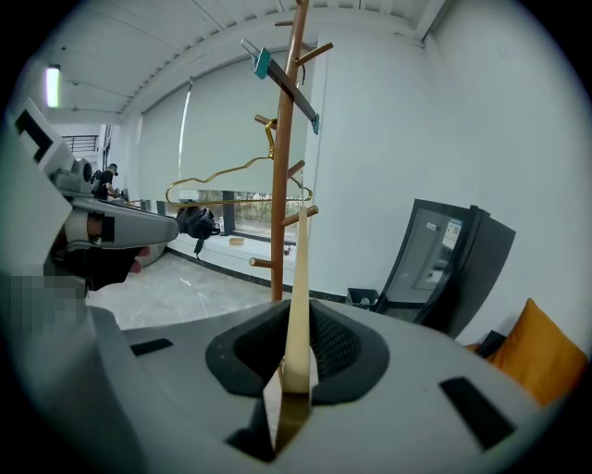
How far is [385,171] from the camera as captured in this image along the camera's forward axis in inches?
33.72

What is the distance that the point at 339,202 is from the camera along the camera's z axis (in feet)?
3.283

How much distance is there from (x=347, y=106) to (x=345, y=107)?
0.054 feet

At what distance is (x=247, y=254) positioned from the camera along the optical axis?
133.3 cm

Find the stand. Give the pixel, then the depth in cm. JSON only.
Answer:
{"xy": [285, 167], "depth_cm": 28.0}

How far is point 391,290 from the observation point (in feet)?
2.347

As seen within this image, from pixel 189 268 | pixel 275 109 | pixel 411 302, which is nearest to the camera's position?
pixel 411 302

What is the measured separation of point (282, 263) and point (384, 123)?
115.8 cm

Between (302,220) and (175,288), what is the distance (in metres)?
1.707

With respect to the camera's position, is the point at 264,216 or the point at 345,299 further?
the point at 264,216

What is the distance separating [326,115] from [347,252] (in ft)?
3.512

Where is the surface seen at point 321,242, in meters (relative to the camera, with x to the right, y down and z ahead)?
(0.185, 0.079, 1.118)

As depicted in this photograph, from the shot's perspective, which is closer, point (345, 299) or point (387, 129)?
point (387, 129)

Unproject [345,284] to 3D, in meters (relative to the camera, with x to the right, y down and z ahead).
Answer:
(0.417, 0.466, 1.164)

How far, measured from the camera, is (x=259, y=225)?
162.3 centimetres

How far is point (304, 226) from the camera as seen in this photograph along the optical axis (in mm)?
175

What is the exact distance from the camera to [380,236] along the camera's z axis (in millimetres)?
987

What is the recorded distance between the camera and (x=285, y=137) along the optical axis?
258mm
